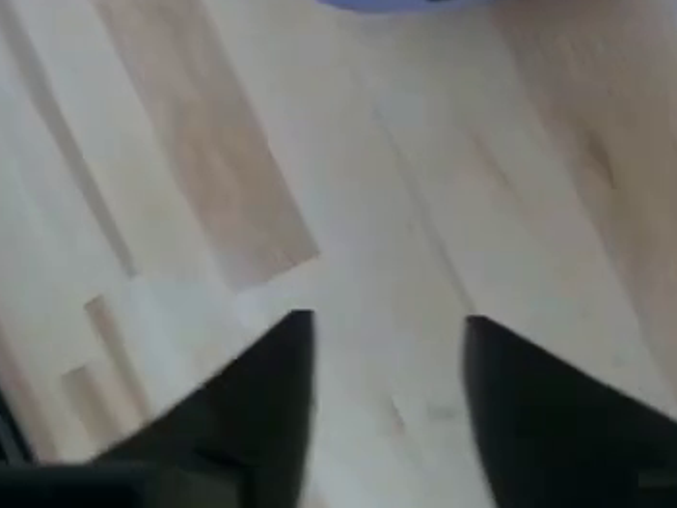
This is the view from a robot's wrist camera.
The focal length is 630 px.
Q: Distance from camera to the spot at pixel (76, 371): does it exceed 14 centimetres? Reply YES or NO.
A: YES
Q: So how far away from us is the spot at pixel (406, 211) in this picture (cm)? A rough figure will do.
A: 20 centimetres
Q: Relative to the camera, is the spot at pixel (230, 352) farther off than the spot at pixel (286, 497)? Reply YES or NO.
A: YES
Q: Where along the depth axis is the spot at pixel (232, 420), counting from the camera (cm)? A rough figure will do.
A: 7 centimetres
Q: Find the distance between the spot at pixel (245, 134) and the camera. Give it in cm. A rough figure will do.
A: 22 centimetres
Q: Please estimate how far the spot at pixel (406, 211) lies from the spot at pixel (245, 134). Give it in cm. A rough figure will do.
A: 7 centimetres
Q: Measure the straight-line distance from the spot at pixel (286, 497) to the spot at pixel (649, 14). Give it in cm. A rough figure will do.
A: 15 centimetres
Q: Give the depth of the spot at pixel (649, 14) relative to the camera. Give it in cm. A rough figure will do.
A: 16 centimetres
